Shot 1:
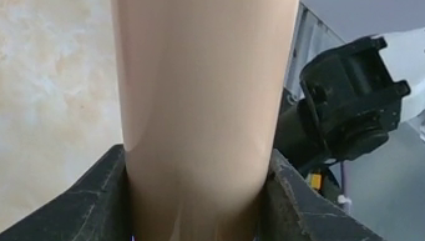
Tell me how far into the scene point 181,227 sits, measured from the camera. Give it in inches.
Approximately 4.6 inches
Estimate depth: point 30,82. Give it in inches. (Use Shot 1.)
Approximately 16.2 inches
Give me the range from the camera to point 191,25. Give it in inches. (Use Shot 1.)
Approximately 3.2 inches
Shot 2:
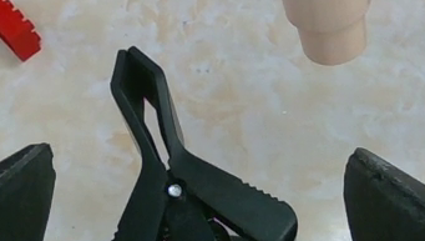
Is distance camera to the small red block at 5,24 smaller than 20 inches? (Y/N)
Y
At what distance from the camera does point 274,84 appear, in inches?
Approximately 16.4 inches
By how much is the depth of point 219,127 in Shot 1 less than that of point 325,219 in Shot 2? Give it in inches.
10.5 inches
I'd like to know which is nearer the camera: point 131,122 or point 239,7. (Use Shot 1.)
Point 239,7
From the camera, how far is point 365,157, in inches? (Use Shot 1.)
Approximately 27.0 inches
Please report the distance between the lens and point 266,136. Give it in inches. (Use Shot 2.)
Approximately 15.6 inches
